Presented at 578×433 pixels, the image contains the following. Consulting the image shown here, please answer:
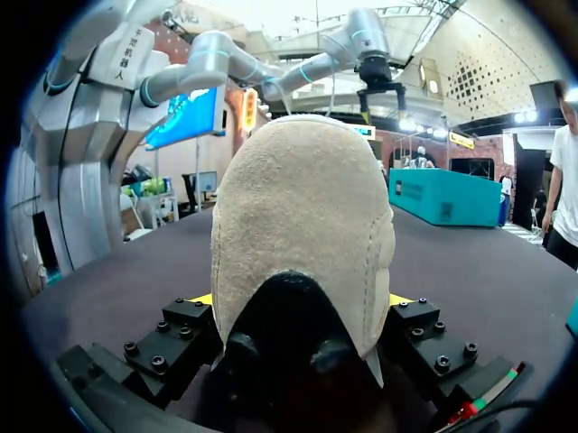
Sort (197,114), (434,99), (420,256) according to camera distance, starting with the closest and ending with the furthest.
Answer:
(420,256), (197,114), (434,99)

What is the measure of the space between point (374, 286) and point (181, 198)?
3.654 m

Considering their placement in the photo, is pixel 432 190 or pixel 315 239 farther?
pixel 432 190

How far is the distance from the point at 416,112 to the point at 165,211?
22.881 ft

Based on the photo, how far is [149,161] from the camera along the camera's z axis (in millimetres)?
1939

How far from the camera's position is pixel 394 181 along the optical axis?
0.661m

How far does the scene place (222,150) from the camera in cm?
432.3

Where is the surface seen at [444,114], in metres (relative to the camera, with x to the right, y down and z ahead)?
(4.632, -3.499, 4.096)

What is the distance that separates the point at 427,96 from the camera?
12.748 ft

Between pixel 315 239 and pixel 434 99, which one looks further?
pixel 434 99

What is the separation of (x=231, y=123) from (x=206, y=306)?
5.545m

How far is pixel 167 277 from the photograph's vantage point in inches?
6.66

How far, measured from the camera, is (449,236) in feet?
1.017

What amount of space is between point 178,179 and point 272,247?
142.66 inches

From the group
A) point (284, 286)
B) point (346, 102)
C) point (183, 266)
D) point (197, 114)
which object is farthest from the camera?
point (346, 102)

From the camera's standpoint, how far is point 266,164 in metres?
0.057

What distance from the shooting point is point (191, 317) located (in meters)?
0.064

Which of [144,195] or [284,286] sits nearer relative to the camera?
[284,286]

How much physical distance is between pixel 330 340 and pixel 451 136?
264.58 inches

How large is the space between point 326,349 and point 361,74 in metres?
0.511

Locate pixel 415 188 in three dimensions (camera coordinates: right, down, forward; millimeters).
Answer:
(338, -98, 486)

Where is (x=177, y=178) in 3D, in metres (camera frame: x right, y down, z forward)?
(-2.211, -0.783, 2.810)

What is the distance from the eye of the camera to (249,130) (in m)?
4.547
